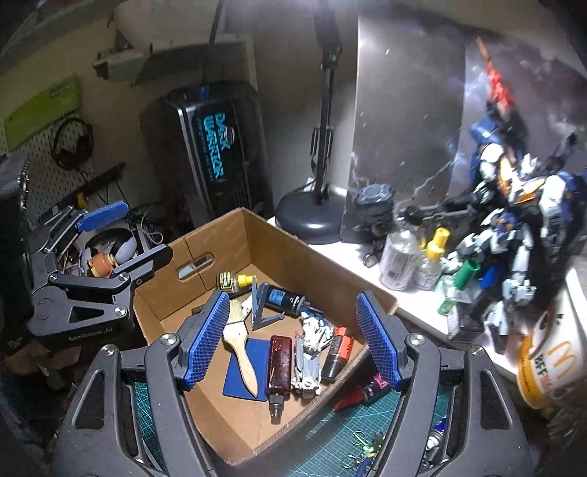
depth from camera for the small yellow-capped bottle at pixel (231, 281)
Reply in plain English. It's 44.1 centimetres away.
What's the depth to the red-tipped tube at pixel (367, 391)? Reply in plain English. 25.9 centimetres.
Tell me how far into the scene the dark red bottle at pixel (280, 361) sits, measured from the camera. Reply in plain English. Somewhere near 30.3 centimetres.
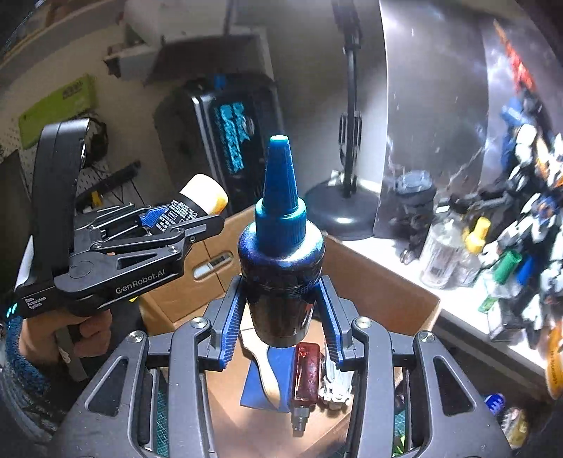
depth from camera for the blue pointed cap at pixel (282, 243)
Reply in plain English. It's 8.5 centimetres away.
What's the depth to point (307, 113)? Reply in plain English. 42.9 centimetres.
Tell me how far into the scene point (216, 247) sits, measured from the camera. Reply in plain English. Somewhere near 37.4 centimetres.
